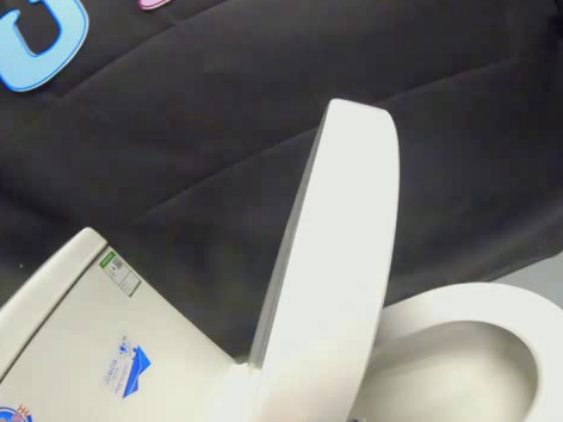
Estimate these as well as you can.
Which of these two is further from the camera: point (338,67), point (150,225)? point (150,225)
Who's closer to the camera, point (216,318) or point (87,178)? point (87,178)
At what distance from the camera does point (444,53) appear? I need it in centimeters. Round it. 76
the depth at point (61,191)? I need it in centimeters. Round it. 89
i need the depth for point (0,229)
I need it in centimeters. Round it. 93
